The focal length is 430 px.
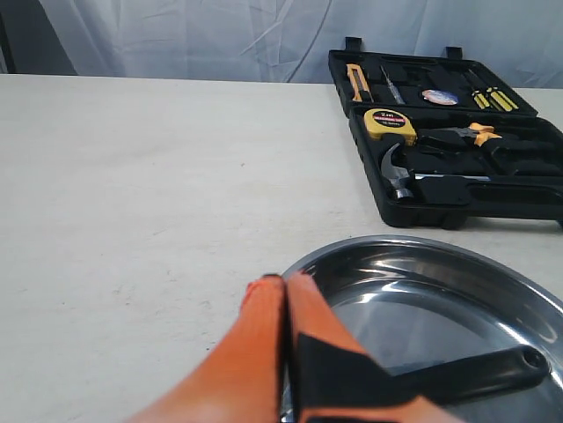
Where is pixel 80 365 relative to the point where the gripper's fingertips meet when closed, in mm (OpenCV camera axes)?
(-126, 76, 154)

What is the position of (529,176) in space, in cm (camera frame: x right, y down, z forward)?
(26.7, -1.7, 46.9)

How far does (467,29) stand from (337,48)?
221 mm

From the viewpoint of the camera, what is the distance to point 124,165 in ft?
1.491

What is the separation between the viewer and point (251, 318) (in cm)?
9.1

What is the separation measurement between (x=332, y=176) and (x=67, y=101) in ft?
1.155

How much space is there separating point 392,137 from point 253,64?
33.4 cm

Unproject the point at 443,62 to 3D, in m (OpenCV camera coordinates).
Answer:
(0.280, -0.222, 0.747)

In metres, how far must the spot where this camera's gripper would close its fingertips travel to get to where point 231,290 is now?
0.222

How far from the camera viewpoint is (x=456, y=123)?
0.576 metres

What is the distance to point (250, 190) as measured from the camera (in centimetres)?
44.0

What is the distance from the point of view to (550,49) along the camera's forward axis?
2.599 ft

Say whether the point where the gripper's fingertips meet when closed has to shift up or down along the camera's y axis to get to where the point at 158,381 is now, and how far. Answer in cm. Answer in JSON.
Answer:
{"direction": "down", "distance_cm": 8.5}

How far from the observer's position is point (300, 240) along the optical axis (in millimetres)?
387

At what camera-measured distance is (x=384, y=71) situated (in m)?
0.685

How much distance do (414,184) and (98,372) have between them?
1.022 feet

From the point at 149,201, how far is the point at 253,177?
0.109 metres

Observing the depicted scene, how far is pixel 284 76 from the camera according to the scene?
29.89 inches

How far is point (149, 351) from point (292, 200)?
201 millimetres

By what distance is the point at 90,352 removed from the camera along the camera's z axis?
0.281 meters

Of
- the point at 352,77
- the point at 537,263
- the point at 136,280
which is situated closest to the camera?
the point at 136,280

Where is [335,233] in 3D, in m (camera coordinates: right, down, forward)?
(0.051, 0.038, 0.398)

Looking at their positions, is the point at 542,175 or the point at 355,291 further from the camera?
the point at 542,175

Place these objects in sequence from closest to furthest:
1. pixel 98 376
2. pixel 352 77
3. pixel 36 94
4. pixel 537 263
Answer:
pixel 98 376
pixel 537 263
pixel 36 94
pixel 352 77

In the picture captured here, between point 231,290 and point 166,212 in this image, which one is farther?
point 166,212

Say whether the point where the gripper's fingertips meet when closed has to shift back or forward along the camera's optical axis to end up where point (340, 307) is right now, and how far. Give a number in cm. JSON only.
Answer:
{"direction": "forward", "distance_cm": 20.5}
